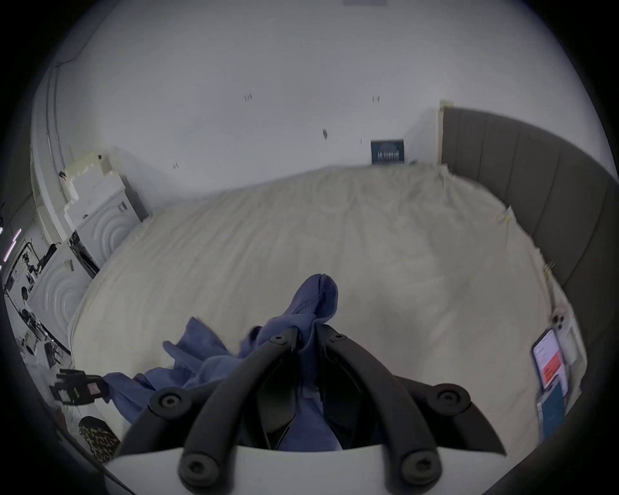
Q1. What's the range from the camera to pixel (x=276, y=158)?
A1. Roughly 90.6 cm.

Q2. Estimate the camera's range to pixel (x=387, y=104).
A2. Roughly 65.7 cm.

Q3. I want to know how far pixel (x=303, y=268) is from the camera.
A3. Roughly 37.7 cm.

